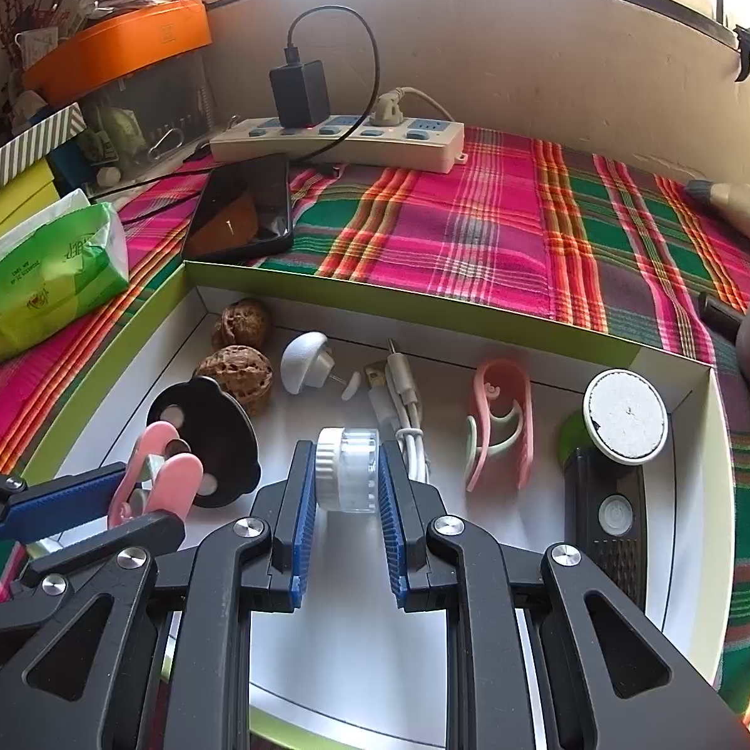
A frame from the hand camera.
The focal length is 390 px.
- In the picture, is moving to the white puck from the centre a move towards or away from the left edge?
= away from
- Is the white puck's pixel x-coordinate greater than half the image width?
= yes
